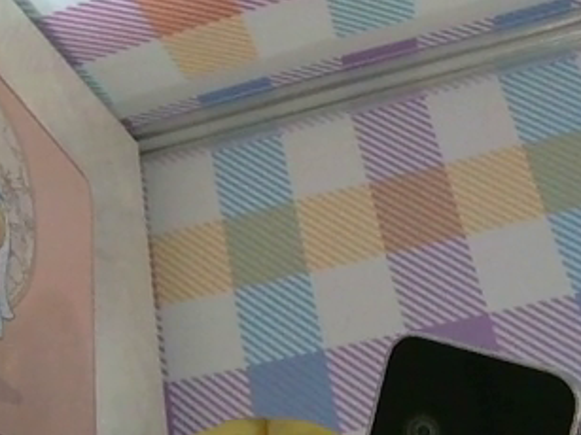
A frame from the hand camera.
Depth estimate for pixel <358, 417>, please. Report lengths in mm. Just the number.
779
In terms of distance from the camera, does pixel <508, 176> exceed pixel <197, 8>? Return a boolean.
true
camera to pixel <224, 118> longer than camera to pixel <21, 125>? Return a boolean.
true
